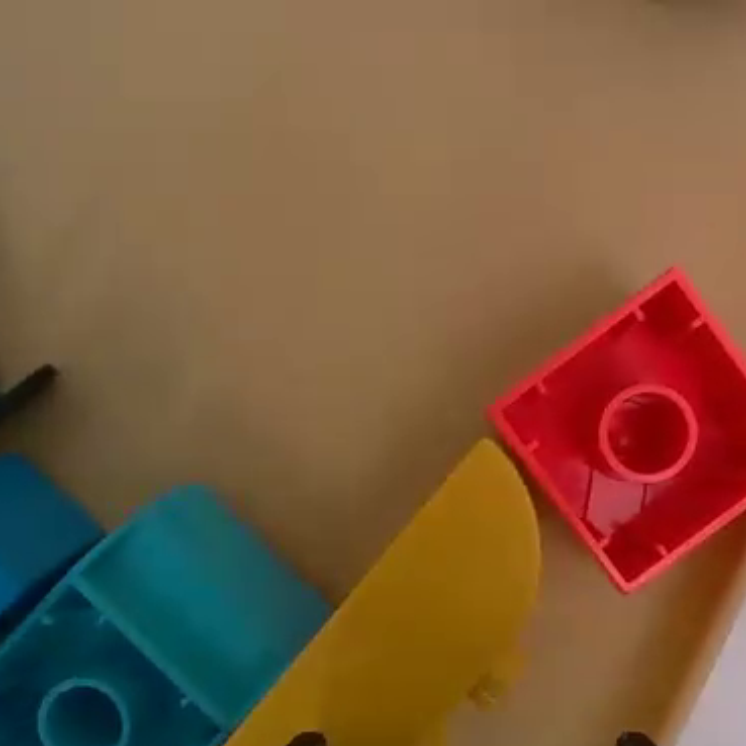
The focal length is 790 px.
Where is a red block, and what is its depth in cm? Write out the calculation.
Location: (649, 429)
Edges: (578, 340), (717, 529)
Apparent size = √((717 - 578)² + (529 - 340)²) = 235 px
Real size ≈ 3.2 cm
Depth = focal length · real size / apparent size = 790 · 3.2 / 235 = 10.8 cm
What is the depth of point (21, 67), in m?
0.13
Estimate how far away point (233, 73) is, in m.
0.13
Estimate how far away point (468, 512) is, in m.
0.10
